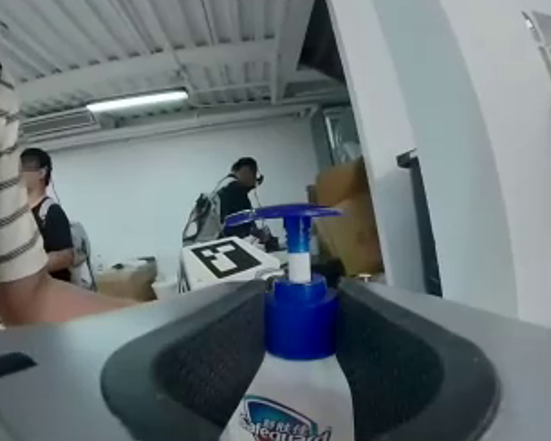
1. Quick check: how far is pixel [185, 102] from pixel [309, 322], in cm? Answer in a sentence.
A string stretched from pixel [185, 102] to pixel [309, 322] would measure 392.2 centimeters.
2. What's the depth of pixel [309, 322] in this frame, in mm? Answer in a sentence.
Pixel [309, 322] lies at roughly 111 millimeters from the camera.
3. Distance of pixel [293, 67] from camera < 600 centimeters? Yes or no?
yes
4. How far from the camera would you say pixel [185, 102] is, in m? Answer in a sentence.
Pixel [185, 102] is at a depth of 3.442 meters.
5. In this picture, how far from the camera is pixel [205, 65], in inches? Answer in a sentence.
Measured from the camera, pixel [205, 65] is 98.5 inches away.
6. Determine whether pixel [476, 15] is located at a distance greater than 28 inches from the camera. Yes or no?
no
